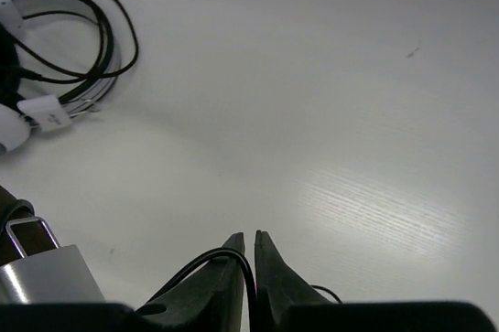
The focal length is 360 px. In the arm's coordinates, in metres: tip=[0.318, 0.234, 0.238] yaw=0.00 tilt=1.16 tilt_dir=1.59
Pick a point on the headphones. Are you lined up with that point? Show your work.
Headphones: pixel (3, 117)
Going straight down, the gripper lands at: (268, 275)
Offset right in the picture ≈ -0.242 m
Offset up in the picture ≈ 0.139 m
Picture right, in the arm's axes = (cos(yaw), sin(yaw)) = (cos(0.00), sin(0.00)) = (1.000, 0.000)
Picture up, in the arm's axes = (-sin(yaw), cos(yaw)) = (0.000, 1.000)
Move = offset right × picture right + offset up × picture up = -0.242 × (1.000, 0.000) + 0.139 × (0.000, 1.000) = (-0.242, 0.139) m
Target = tip + move = (0.318, 0.234) + (-0.242, 0.139) = (0.076, 0.373) m
Distance to move = √((-0.242)² + 0.139²) = 0.279 m
Lined up (within 0.02 m)? 0.279 ≥ 0.02, so no
